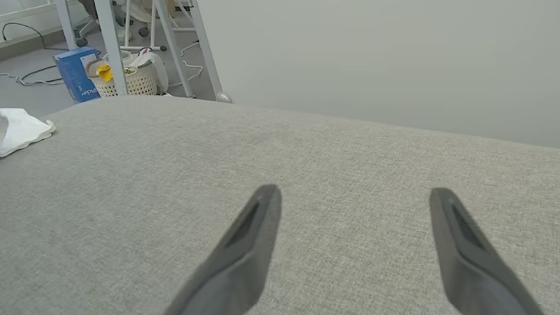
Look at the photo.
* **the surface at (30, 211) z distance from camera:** 302 millimeters
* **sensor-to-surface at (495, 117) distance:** 459 millimeters
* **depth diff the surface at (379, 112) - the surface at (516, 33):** 171 millimeters
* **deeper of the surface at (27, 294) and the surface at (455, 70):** The surface at (455, 70)
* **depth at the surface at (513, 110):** 440 millimeters
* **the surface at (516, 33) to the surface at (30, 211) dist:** 497 millimeters
